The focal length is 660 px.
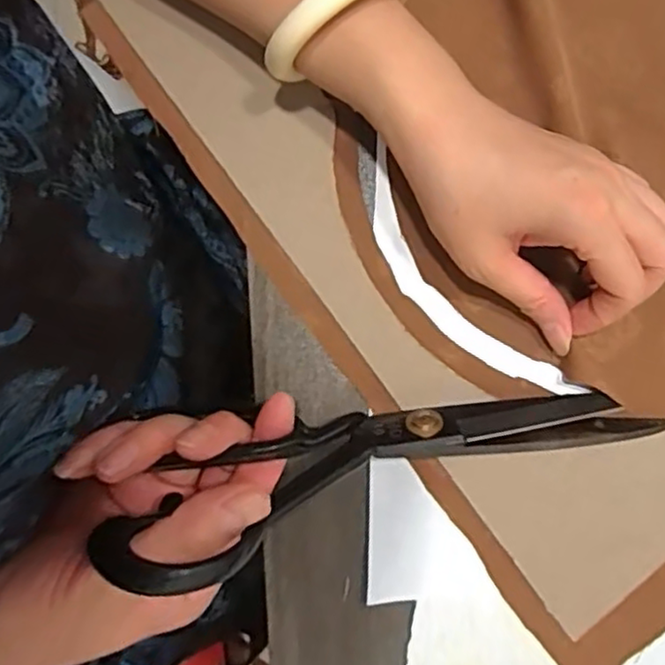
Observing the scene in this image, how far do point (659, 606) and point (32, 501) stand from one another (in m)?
0.26

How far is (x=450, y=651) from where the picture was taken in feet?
1.05

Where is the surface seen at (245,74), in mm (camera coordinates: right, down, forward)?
(-43, -137, 341)

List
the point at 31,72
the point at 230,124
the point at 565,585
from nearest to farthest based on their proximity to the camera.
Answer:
the point at 31,72
the point at 565,585
the point at 230,124

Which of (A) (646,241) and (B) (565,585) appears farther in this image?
(B) (565,585)

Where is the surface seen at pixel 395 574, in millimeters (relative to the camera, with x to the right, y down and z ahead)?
(33, 105, 318)

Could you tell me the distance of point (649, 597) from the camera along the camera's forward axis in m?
0.30

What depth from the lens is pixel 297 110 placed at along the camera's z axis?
335 millimetres

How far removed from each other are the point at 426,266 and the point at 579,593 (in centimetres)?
16.6

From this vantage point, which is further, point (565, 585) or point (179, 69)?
point (179, 69)

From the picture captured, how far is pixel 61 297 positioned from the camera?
27.0cm

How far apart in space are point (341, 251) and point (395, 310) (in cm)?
4.0

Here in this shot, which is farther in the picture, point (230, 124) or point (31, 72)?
point (230, 124)

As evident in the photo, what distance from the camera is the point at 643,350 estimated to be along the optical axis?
0.30 meters

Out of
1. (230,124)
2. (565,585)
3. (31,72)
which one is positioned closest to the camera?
(31,72)

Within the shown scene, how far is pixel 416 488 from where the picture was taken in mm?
321

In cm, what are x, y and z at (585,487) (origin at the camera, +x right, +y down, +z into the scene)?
(12.1, 7.0, 30.7)

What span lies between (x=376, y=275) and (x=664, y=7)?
21.4 cm

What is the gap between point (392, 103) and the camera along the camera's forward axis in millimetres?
270

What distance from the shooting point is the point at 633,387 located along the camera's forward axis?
303 millimetres

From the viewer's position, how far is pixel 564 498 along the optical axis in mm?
309

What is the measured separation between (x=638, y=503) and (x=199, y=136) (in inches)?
11.00

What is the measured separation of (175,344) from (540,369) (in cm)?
18.7
